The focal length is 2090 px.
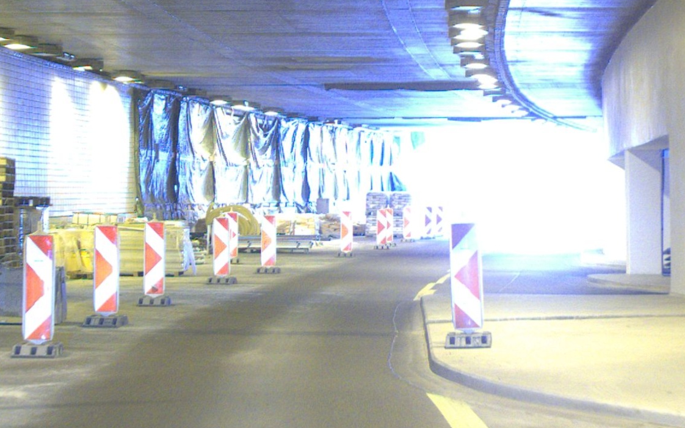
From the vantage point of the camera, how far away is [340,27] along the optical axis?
119 feet

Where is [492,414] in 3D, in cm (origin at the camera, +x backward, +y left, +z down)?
(-1517, -108, 144)

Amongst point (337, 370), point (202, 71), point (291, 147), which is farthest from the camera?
point (291, 147)

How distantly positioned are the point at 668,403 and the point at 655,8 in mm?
18514

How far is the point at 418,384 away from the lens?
1753cm

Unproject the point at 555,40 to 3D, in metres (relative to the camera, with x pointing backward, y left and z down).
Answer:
(-38.91, -3.94, -3.19)

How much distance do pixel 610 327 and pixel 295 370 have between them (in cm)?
466

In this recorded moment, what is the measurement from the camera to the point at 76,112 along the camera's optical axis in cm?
4474

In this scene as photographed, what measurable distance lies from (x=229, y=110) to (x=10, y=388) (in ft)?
153

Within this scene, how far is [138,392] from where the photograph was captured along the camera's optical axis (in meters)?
16.4

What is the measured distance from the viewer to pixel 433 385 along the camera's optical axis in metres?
17.6

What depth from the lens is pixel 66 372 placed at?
59.5ft

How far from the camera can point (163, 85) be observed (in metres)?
53.6

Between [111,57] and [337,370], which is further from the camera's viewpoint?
[111,57]

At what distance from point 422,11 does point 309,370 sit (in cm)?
1499

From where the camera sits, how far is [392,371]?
62.0 feet

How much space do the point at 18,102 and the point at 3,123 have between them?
127cm

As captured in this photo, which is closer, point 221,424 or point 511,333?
point 221,424

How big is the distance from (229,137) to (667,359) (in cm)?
4589

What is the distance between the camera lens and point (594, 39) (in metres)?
39.0

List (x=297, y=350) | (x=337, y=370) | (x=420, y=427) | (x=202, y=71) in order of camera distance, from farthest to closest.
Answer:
(x=202, y=71) > (x=297, y=350) > (x=337, y=370) > (x=420, y=427)

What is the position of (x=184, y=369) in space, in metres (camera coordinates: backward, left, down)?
(-18.88, 1.43, 1.40)

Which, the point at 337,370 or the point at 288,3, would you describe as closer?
the point at 337,370
